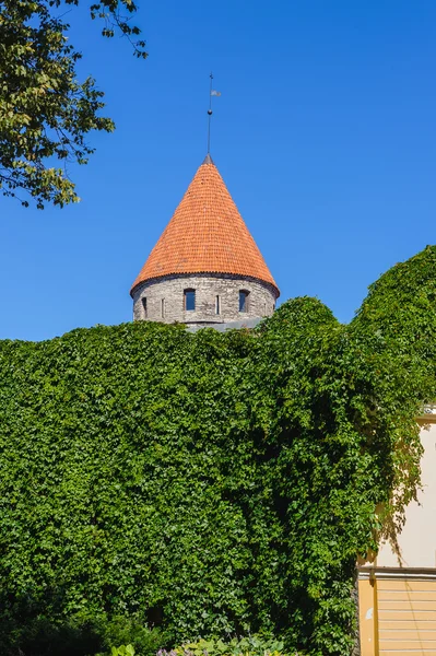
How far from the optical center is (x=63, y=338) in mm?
13328

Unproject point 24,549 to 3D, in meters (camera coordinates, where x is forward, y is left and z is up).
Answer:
(12.47, 3.08, -3.53)

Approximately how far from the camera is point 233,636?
37.6 ft

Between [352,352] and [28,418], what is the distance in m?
5.59

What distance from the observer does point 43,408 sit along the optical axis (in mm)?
12992

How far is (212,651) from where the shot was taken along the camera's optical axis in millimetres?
9859

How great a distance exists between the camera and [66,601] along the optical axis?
12.0 m

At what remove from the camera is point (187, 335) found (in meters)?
12.9

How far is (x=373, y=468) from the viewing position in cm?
1058

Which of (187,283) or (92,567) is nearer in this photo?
(92,567)

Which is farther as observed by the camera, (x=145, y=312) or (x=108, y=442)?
(x=145, y=312)

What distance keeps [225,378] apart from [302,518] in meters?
2.66

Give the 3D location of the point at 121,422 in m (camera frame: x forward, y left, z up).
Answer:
(12.61, 1.55, -1.52)

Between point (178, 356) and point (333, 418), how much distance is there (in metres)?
3.00

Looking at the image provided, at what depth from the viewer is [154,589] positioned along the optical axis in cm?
1180

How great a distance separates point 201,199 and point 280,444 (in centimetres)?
2346

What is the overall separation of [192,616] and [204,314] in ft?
70.2

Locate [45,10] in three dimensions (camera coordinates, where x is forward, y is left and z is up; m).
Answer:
(11.72, 2.59, 4.76)

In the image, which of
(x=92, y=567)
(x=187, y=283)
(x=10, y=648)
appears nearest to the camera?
(x=10, y=648)

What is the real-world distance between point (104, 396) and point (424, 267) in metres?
5.58

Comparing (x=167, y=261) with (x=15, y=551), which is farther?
(x=167, y=261)

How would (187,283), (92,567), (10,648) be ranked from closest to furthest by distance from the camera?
(10,648), (92,567), (187,283)

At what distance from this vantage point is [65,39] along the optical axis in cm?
1219
